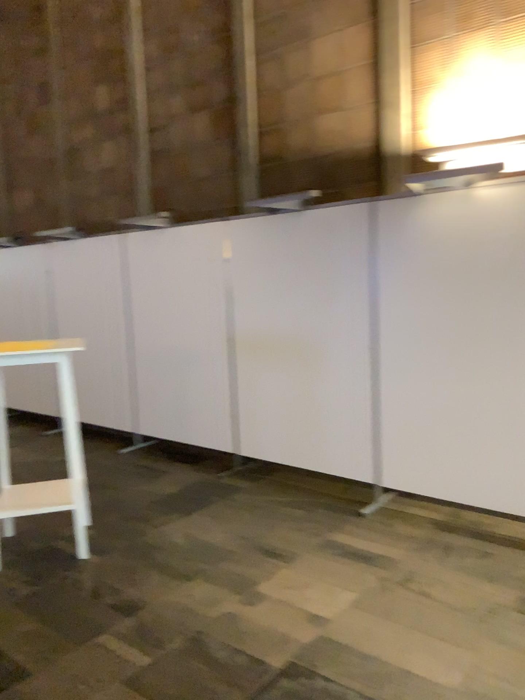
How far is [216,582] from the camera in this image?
113 inches

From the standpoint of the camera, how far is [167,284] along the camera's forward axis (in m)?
4.78

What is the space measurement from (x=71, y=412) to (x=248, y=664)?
159 centimetres

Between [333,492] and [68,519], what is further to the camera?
[333,492]

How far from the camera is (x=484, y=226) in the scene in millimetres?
3146

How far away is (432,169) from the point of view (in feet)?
11.2

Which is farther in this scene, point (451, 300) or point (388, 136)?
point (388, 136)

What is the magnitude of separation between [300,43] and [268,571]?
11.2 ft

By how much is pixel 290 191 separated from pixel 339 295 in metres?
0.96

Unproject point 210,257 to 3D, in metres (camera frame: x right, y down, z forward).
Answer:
(-0.41, -0.70, 4.47)

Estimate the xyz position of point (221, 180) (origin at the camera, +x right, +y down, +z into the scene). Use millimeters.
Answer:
(-336, -1335, 4621)

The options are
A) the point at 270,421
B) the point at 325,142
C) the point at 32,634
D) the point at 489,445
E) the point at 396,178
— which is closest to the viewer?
the point at 32,634

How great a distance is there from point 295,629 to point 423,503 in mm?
1571

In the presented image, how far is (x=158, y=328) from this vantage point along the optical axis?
491cm

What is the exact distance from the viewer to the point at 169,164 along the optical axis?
495 cm

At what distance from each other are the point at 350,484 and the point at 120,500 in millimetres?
1595

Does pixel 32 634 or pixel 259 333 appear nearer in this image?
pixel 32 634

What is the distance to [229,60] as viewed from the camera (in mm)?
4426

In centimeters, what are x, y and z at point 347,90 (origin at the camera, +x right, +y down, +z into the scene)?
(55, -170, 383)

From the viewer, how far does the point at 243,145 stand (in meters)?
4.44

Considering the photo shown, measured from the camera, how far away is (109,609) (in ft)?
8.79

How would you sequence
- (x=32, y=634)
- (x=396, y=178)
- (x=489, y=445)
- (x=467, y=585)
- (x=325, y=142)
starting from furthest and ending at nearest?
(x=325, y=142) → (x=396, y=178) → (x=489, y=445) → (x=467, y=585) → (x=32, y=634)

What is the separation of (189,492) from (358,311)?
173 centimetres
